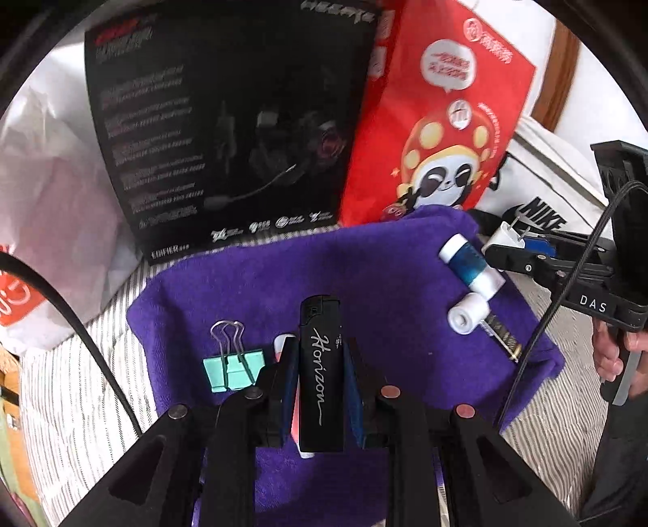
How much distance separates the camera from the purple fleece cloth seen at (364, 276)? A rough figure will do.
23 cm
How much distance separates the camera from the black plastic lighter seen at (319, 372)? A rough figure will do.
11 cm
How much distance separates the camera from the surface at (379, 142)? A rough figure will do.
18 cm
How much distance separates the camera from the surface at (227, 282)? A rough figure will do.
18 cm
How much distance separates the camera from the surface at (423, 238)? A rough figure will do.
25 cm
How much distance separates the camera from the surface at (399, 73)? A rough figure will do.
13 cm
